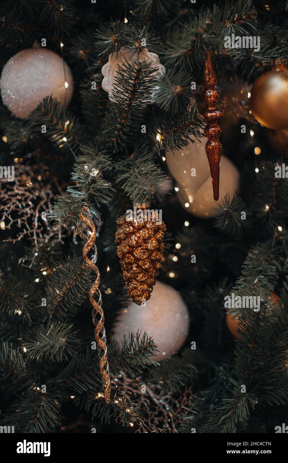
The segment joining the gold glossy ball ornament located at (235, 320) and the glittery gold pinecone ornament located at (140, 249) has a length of 14.3 centimeters.
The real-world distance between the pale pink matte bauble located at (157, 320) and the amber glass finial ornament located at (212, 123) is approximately 23.0 centimeters.
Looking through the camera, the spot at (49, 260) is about 67.7 centimeters away.
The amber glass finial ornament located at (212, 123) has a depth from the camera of 62.2 centimeters.
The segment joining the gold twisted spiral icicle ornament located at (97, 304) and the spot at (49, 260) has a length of 9.4 centimeters.
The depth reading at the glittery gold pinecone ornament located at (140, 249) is 62.9 centimeters.
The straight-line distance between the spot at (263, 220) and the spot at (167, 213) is 12.4 centimeters.
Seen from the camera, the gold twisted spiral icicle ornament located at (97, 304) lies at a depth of 61.4 centimeters.
